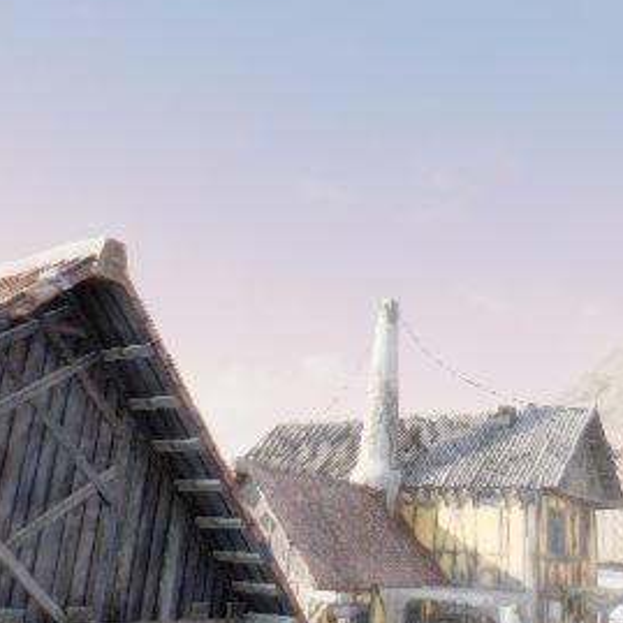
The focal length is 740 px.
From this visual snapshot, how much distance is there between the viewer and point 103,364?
6740 mm

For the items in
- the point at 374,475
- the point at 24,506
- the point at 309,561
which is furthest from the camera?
the point at 374,475

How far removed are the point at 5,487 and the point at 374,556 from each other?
15.8 meters

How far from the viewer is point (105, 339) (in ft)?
21.9

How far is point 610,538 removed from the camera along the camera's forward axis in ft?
99.5

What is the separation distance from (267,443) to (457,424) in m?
8.25

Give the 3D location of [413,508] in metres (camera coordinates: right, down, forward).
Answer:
(3.38, 6.43, 23.38)

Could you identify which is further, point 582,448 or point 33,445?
point 582,448

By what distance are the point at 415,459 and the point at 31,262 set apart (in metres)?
19.6

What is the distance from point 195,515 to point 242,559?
61 centimetres

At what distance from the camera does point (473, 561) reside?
70.6 feet

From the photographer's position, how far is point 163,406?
6631 millimetres

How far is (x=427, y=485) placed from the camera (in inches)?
893

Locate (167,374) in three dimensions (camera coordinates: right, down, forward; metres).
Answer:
(-1.15, 0.56, 6.46)

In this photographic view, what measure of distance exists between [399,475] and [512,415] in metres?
4.40

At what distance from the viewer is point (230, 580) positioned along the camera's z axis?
7.53 m

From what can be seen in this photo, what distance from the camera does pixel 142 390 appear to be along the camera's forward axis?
6.76 meters

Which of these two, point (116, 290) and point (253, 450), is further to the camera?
point (253, 450)

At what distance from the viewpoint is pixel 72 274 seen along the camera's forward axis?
19.2 ft

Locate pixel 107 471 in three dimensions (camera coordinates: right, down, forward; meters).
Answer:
(-1.69, 1.41, 6.65)

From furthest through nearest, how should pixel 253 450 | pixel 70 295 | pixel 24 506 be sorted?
pixel 253 450 > pixel 70 295 > pixel 24 506

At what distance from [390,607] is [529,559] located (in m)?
4.32

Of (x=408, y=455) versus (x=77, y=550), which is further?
(x=408, y=455)
